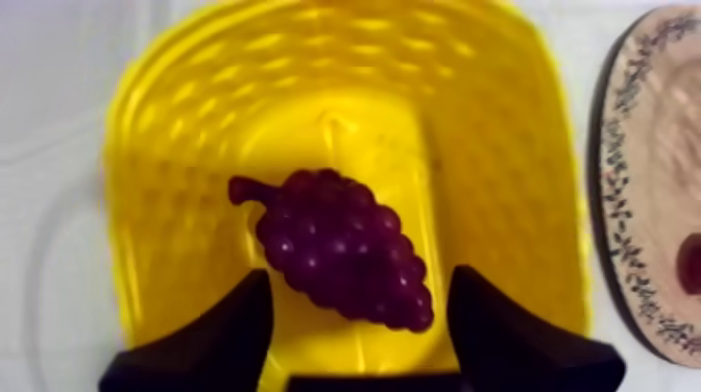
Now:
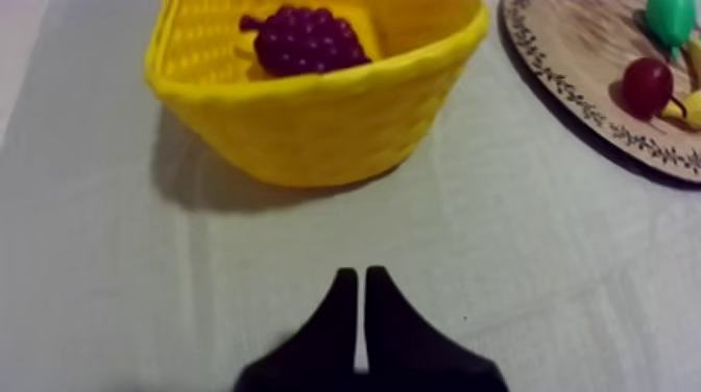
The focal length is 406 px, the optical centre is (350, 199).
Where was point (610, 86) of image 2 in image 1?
[682, 245]
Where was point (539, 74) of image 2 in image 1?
[616, 253]
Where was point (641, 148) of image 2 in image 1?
[676, 342]
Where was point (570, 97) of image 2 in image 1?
[635, 286]
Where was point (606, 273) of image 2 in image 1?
out of view
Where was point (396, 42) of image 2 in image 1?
[456, 191]
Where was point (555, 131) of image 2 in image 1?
[604, 319]
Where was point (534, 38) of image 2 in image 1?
[627, 181]
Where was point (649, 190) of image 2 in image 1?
[664, 373]
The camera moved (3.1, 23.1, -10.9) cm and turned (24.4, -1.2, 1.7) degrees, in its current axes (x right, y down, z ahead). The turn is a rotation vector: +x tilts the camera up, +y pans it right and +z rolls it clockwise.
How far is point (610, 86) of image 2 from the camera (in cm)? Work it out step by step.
In image 1: (682, 245)
Lens distortion: too large to triangulate
Depth ≈ 31.1 cm
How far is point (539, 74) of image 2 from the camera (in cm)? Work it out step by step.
In image 1: (616, 253)
Lens distortion: too large to triangulate
Depth ≈ 30.4 cm
